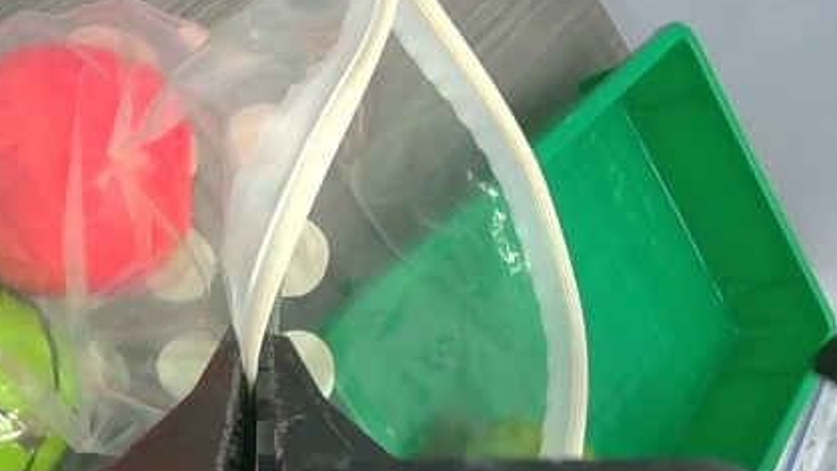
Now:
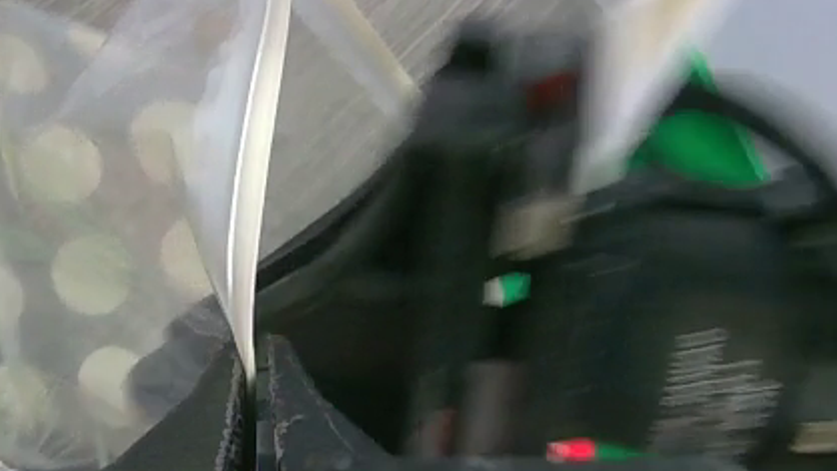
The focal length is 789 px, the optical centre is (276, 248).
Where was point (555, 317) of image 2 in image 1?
moved
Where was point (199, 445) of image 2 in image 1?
on the gripper
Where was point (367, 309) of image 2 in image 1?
moved
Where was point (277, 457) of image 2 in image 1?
on the gripper
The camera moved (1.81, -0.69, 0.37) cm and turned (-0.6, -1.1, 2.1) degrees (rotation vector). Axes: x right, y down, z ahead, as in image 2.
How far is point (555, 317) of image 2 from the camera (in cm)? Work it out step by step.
Match in image 1: it moved, so can't triangulate
Estimated depth ≈ 13.7 cm
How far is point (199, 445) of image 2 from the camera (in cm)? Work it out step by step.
Match in image 1: it moves with the camera, so can't triangulate
Estimated depth ≈ 9.1 cm
